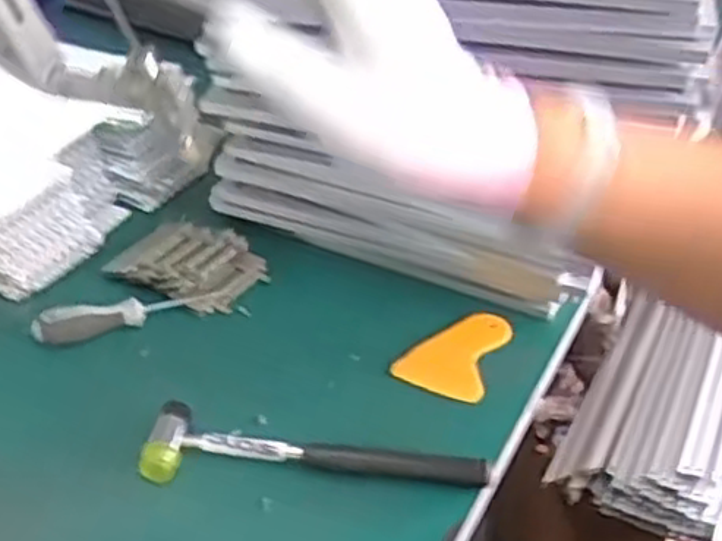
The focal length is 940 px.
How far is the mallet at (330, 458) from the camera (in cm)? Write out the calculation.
Edges: (138, 456), (488, 463)
True span parallel to the image plane ≈ 25.4 cm
Span in pixels = √((488 − 138)² + (463 − 456)²) = 350 px
Distance = focal length × true span / span in pixels = 940 × 25.4 / 350 = 68.2 cm
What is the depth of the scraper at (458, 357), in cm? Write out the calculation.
Edges: (486, 312), (444, 398)
True span parallel to the image plane ≈ 7.8 cm
Span in pixels = √((486 − 444)² + (398 − 312)²) = 96 px
Distance = focal length × true span / span in pixels = 940 × 7.8 / 96 = 76.4 cm
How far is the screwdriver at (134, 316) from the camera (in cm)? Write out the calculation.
Edges: (36, 318), (221, 295)
True span parallel to the image plane ≈ 15.7 cm
Span in pixels = √((221 − 36)² + (318 − 295)²) = 186 px
Distance = focal length × true span / span in pixels = 940 × 15.7 / 186 = 79.3 cm
